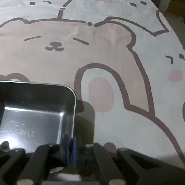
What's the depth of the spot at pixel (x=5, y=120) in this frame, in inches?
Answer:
7.3 in
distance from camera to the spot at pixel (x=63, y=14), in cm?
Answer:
34.7 cm
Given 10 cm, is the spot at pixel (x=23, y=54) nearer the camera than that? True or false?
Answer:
False
